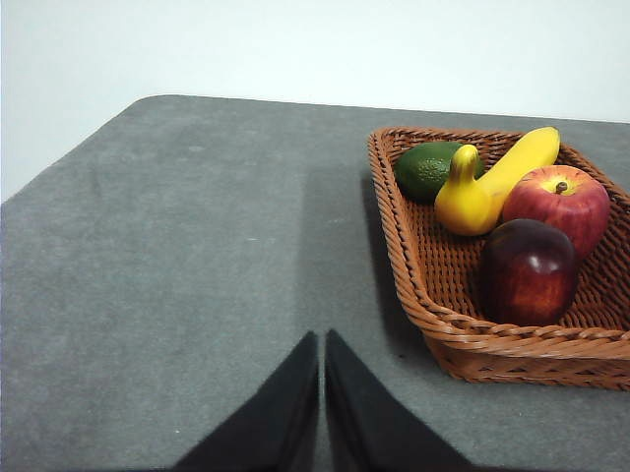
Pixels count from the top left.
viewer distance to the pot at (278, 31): Not in frame
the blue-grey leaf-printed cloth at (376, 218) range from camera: Not in the image
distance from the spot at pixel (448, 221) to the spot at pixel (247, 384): 18.7 cm
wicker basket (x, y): (463, 340)
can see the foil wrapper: No
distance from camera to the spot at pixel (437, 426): 23.5 cm
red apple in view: Yes
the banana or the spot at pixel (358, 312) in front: The spot at pixel (358, 312)
